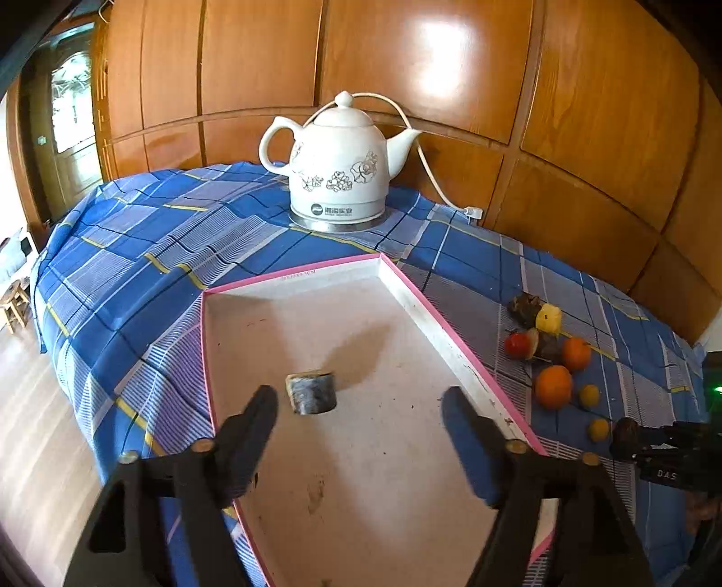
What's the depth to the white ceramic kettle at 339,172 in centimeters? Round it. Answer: 32 cm
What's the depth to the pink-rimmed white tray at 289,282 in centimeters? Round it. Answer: 26 cm
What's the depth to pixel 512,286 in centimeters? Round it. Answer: 33 cm
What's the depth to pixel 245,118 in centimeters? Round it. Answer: 50 cm
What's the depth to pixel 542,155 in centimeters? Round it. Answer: 34 cm
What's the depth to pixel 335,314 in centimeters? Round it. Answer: 25 cm
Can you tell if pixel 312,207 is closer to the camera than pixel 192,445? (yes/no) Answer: no
